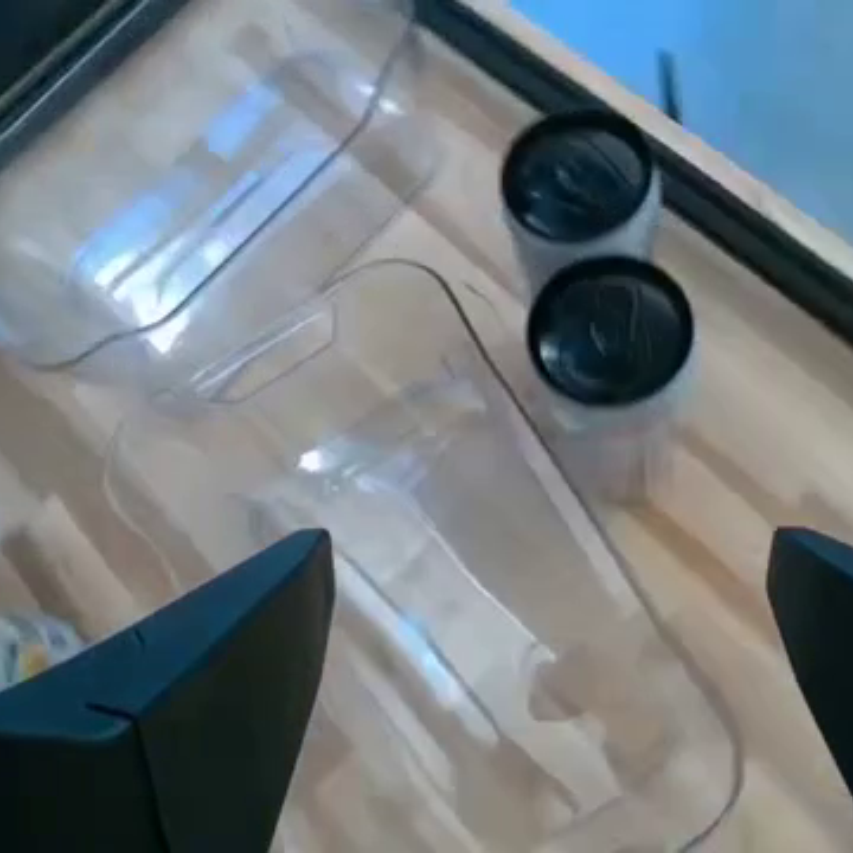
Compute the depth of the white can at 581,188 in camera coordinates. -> About 267 millimetres
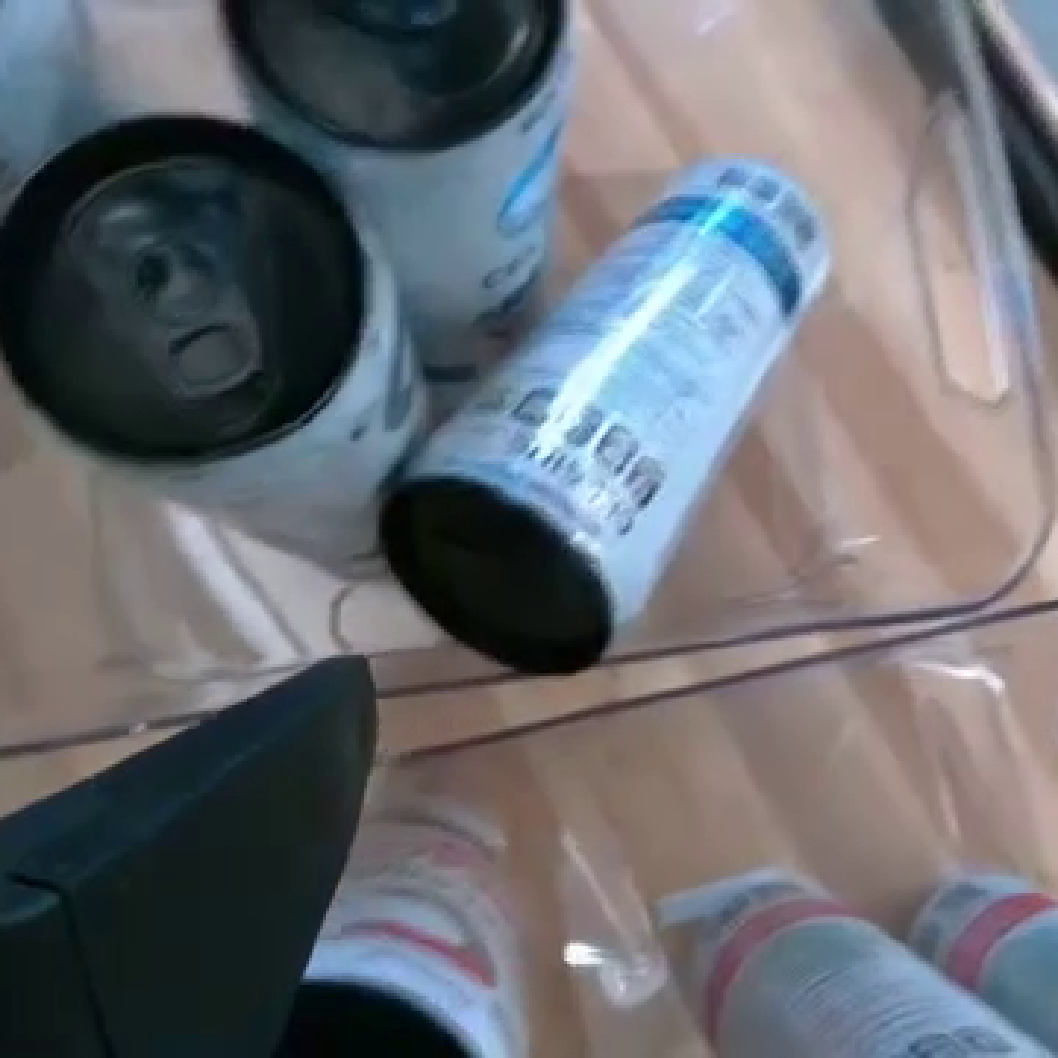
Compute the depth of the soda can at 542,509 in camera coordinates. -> About 180 millimetres
